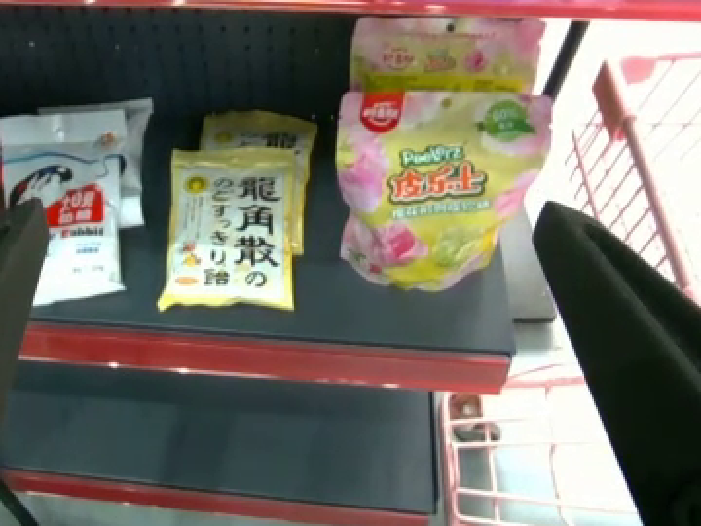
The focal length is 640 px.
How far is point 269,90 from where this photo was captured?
0.73 metres

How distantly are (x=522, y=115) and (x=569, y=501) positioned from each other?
732mm

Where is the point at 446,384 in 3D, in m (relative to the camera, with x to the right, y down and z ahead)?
(0.087, 0.115, 0.635)

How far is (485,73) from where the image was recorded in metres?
0.61

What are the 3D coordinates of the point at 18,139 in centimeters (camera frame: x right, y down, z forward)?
(-36.0, -13.5, 64.3)

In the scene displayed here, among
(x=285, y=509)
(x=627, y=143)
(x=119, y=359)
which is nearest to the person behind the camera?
(x=627, y=143)

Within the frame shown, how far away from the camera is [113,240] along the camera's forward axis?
0.62 meters

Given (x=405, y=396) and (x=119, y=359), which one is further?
(x=405, y=396)

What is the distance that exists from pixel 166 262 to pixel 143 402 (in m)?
0.41

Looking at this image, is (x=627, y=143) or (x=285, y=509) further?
(x=285, y=509)

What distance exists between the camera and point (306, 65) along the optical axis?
69.9 centimetres

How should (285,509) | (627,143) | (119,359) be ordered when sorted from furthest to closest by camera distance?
(285,509) → (119,359) → (627,143)

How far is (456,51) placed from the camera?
0.60m

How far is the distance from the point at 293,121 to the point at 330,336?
27.2cm

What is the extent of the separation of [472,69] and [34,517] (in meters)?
0.89

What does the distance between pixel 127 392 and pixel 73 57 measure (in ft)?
1.73

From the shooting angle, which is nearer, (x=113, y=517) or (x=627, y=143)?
(x=627, y=143)

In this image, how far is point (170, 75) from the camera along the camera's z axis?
70.3cm

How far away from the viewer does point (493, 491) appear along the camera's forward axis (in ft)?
3.23

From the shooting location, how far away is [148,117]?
28.77 inches

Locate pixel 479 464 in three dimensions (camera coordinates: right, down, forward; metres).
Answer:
(0.189, 0.305, 1.031)

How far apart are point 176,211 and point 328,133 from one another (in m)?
0.21

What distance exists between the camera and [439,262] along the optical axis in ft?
2.05
